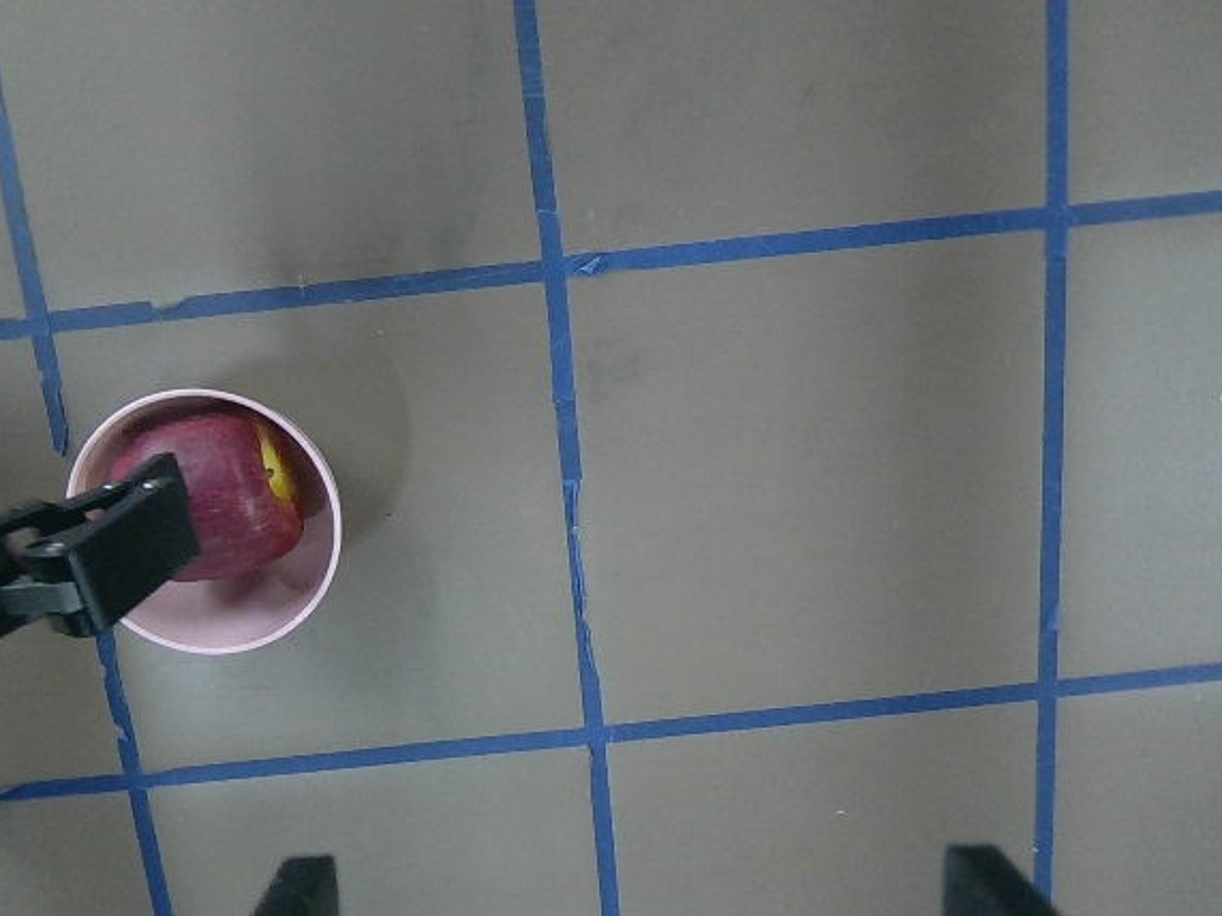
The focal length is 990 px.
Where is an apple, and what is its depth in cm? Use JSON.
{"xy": [230, 450], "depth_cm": 42.7}
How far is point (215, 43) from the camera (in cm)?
44.2
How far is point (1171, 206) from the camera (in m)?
0.464
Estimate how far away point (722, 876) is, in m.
0.536
